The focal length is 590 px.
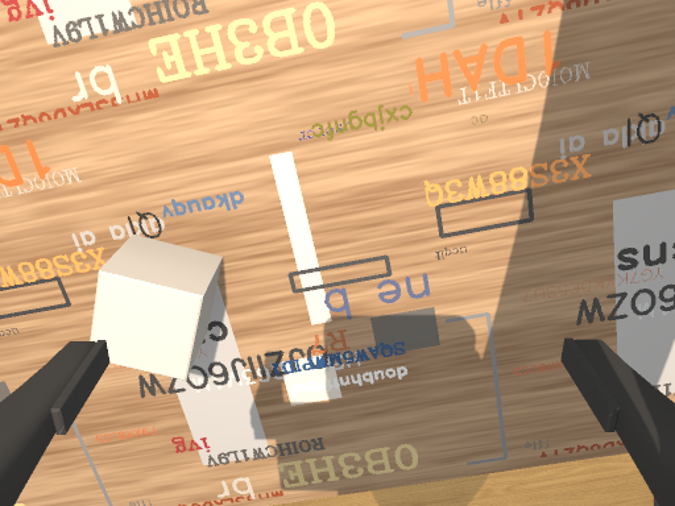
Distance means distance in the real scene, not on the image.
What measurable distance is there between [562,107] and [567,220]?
0.059 meters

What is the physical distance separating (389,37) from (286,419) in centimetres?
22.4

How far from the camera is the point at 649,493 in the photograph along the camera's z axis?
130.1 centimetres

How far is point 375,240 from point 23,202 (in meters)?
0.184

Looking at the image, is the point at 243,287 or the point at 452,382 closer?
the point at 243,287

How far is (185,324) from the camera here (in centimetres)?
27.8

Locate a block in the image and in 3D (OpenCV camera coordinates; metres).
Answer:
(154,305), at (-0.085, 0.024, 0.275)

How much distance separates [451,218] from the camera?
307 mm

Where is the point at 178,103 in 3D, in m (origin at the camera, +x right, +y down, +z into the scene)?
(-0.077, -0.072, 0.287)

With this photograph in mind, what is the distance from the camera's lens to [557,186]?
0.300 metres

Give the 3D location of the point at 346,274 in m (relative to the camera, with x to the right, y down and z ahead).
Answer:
(0.005, 0.012, 0.321)

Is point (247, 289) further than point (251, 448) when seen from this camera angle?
No

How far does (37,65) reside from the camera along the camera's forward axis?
281 millimetres

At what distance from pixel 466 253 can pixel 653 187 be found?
0.323 feet

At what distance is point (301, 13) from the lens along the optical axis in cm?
27.1

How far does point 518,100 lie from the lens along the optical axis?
0.932 ft

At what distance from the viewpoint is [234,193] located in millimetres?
304
